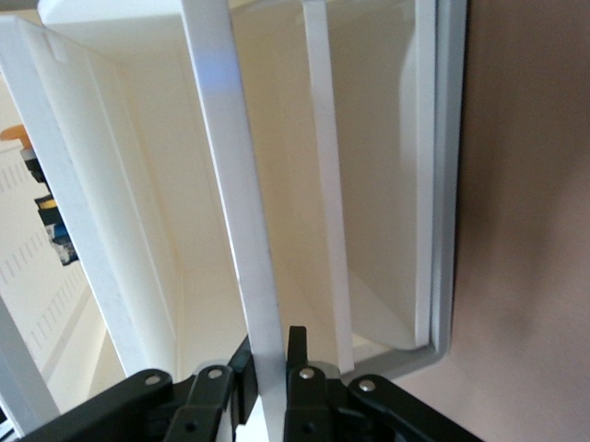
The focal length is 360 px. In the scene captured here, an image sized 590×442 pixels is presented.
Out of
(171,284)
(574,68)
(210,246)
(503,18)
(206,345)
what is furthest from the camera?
(210,246)

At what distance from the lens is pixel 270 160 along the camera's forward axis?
0.34m

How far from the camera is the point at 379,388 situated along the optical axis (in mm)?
110

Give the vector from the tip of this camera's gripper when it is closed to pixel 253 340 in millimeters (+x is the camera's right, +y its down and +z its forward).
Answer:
(-6, -20, -32)

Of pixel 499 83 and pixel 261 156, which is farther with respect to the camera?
pixel 261 156

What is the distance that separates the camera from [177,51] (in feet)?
1.14

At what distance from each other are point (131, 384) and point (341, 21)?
0.29 m

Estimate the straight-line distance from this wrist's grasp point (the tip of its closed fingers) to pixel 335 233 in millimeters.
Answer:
94

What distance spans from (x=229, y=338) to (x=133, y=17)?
0.850ft

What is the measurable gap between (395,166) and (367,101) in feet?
0.20

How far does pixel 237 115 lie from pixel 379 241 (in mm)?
234

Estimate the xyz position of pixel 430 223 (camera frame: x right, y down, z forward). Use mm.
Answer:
(93, -1, 248)

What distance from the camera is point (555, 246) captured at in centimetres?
17.9

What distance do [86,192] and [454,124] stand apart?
20.9 cm

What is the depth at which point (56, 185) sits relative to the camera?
0.509 ft

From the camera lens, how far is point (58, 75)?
0.16 metres

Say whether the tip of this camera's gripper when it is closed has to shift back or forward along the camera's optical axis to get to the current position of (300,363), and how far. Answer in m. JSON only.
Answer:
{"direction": "back", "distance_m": 0.034}

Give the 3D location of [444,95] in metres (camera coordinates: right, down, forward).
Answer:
(0.089, -0.078, 0.214)

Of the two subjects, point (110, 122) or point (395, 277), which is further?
point (395, 277)

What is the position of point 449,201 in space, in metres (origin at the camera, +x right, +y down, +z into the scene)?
(0.102, -0.016, 0.240)

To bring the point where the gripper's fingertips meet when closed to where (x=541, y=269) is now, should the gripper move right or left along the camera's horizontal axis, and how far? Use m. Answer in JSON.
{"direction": "right", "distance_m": 0.141}

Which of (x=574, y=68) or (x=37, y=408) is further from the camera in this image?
(x=37, y=408)

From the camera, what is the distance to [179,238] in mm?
435

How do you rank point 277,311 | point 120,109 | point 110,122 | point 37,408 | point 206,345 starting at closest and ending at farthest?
1. point 277,311
2. point 37,408
3. point 110,122
4. point 120,109
5. point 206,345

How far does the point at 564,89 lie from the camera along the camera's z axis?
0.16 metres

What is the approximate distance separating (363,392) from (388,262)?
0.698ft

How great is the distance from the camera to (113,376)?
0.956 ft
